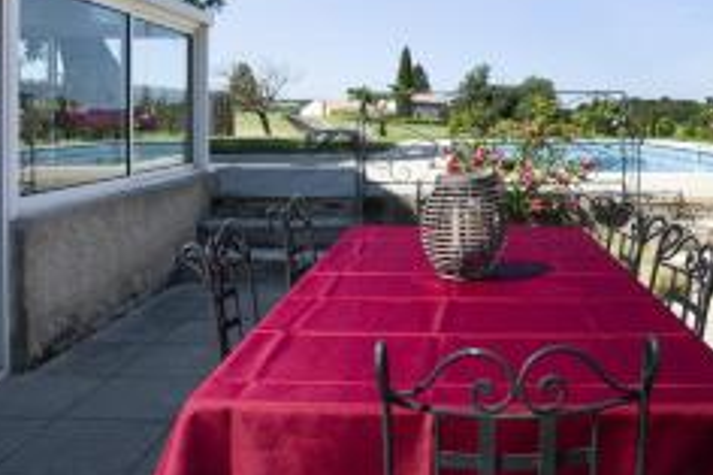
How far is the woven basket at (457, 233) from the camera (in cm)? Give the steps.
Edges: (462, 173), (462, 280)
Actual size ≈ 36.2 cm
Size in the image = 280 - 173 = 107 px
Focal length ≈ 840 px
Depth = focal length · actual size / size in the image = 840 · 36.2 / 107 = 284.2 cm
